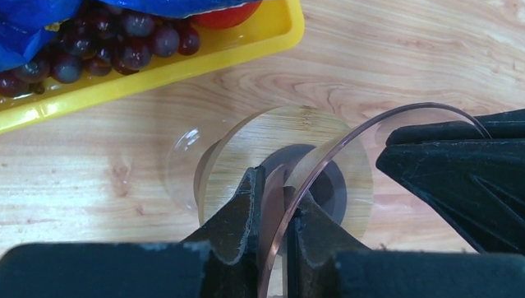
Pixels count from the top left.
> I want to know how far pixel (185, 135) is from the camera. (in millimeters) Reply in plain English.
From the viewpoint of this photo, pixel (185, 135) is 303mm away.
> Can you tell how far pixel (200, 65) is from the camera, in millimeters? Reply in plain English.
In camera coordinates, pixel (200, 65) has a depth of 240mm.
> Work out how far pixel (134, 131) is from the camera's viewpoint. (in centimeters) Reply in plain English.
Pixel (134, 131) sits 28.7cm from the camera.
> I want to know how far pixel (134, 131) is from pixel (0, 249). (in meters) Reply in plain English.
The estimated distance from pixel (0, 249) to pixel (134, 131) is 0.124m.
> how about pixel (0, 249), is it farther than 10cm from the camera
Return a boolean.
true
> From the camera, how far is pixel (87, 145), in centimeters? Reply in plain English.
The z-distance from the camera to pixel (87, 145) is 27.6cm.
